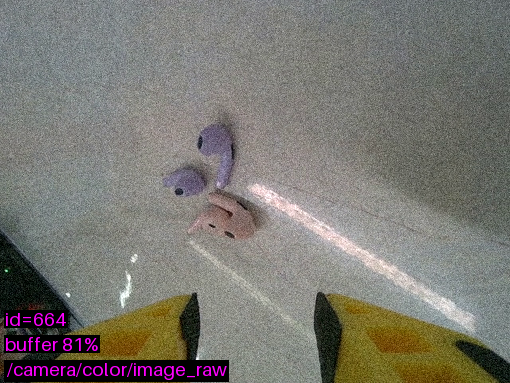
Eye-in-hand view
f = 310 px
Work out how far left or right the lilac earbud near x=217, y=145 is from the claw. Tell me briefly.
Maybe 0.02 metres to the left.
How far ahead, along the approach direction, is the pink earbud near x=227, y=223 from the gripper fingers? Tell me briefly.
About 0.07 metres.
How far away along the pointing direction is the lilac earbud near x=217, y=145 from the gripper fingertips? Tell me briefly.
Approximately 0.07 metres.
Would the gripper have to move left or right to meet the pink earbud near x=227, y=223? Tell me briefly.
Pretty sure it's left.
